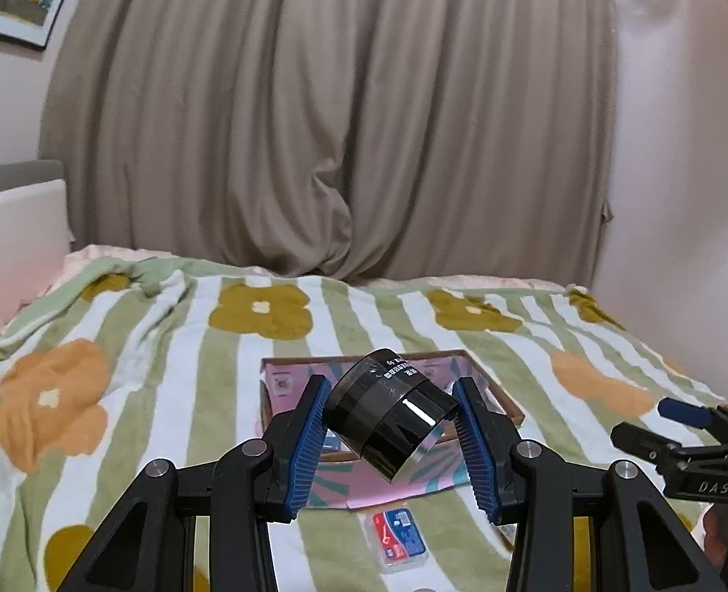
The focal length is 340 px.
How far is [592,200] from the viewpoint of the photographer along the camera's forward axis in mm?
1166

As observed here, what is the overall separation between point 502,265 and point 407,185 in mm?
519

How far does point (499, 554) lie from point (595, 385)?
429 millimetres

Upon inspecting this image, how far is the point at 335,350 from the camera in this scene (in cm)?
68.3

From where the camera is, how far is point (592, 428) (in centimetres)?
48.5

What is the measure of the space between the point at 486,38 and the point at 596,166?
71.1 centimetres

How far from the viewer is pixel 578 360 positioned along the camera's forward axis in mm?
629

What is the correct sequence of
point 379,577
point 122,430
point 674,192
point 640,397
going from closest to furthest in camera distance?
point 379,577 < point 122,430 < point 640,397 < point 674,192

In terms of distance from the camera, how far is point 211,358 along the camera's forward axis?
1.842 feet

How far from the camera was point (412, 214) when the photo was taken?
1.117 meters

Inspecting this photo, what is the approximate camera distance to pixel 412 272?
1.232 meters

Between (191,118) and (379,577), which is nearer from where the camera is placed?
(379,577)

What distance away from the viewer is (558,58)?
0.948m

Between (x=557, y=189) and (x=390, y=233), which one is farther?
(x=557, y=189)

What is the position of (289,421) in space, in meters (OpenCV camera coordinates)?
(-0.020, 0.034, 0.085)

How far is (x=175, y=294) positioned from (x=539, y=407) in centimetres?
84.4

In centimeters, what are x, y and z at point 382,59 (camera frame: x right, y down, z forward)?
(4.2, -71.6, 85.0)
